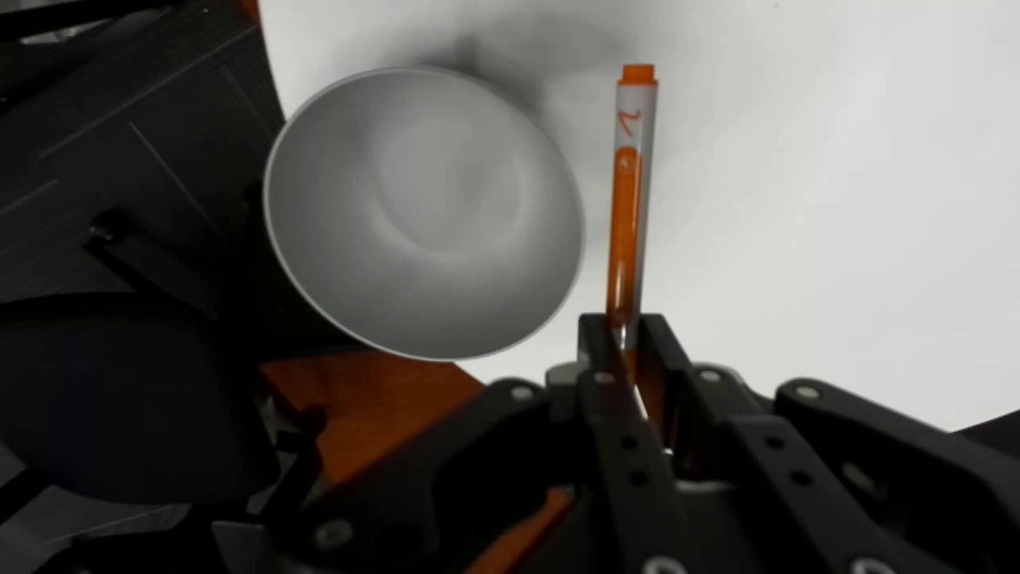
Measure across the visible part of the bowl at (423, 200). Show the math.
Real size ≈ 17.1 cm
Edges: (289, 121), (558, 306)
Size in pixels = sqrt((558 - 289)^2 + (306 - 121)^2) = 326 px
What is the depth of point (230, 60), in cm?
113.5
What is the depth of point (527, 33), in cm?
31.5
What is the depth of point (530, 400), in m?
0.117
